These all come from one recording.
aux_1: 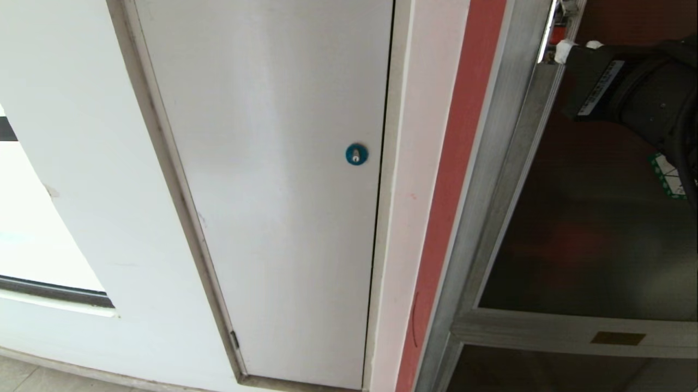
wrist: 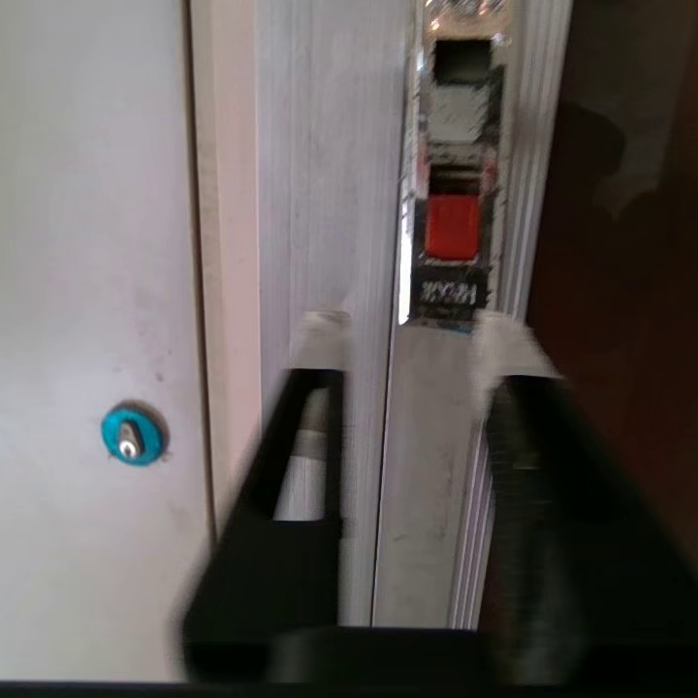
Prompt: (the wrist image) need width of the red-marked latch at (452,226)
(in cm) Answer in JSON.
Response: {"value_cm": 1.2}

